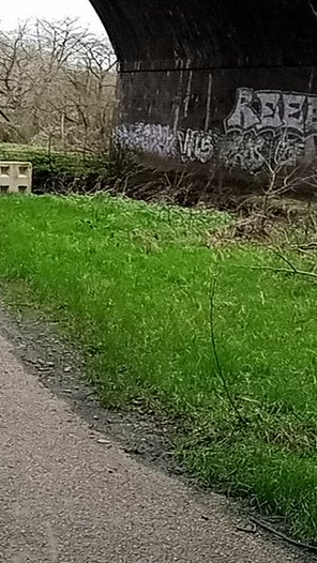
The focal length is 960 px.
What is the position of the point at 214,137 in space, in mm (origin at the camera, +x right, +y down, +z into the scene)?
(1160, -2960, 19504)

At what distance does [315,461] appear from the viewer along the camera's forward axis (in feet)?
13.6

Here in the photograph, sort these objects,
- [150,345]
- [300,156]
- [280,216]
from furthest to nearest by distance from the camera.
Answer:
[300,156] → [280,216] → [150,345]

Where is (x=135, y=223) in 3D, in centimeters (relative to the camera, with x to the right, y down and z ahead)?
(-30, -76, 1244)

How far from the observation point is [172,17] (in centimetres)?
2047

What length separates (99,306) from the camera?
694cm

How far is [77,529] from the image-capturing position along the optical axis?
3595mm

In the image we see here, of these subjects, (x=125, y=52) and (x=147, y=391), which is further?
(x=125, y=52)

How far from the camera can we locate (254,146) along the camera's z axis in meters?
18.5

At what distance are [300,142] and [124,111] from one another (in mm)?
6735

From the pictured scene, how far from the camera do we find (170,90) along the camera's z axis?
21.2 m

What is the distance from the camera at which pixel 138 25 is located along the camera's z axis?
21906 mm

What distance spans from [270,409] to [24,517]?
5.23 feet

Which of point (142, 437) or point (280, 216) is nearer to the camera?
point (142, 437)

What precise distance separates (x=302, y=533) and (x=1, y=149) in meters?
19.3

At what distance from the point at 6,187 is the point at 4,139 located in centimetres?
1305

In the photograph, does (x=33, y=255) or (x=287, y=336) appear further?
(x=33, y=255)

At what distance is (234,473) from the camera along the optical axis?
4.15m

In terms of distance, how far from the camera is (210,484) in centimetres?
411

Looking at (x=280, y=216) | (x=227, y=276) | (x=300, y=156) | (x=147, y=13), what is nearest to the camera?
(x=227, y=276)

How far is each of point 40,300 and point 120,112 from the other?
1635cm

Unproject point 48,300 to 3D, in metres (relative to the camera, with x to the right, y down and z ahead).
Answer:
(-0.85, 0.14, 7.49)

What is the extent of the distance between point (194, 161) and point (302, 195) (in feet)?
11.7
